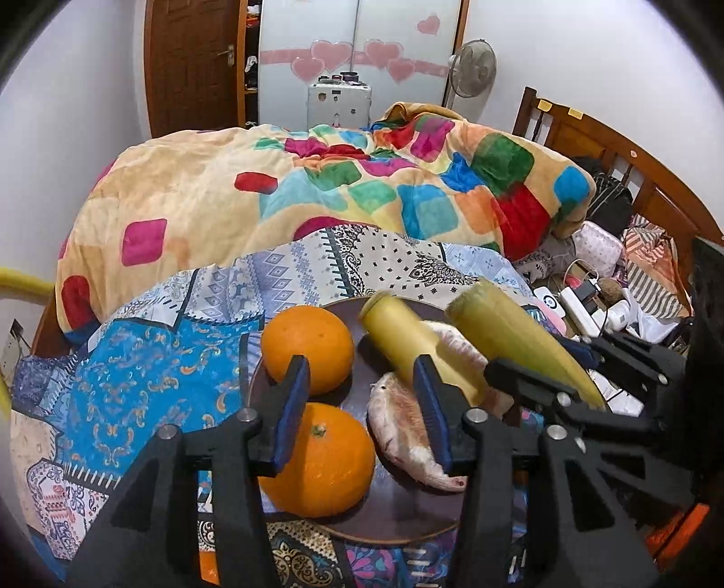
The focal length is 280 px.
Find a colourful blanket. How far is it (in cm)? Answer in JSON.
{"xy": [187, 199], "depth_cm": 40.0}
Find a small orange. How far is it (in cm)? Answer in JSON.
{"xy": [310, 331], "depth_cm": 17.2}
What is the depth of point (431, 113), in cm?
77.7
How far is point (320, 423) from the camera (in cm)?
12.6
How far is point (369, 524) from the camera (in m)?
0.121
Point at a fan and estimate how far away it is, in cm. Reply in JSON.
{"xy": [471, 74], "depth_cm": 116.0}
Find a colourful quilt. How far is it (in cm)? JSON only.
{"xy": [177, 356], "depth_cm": 19.4}
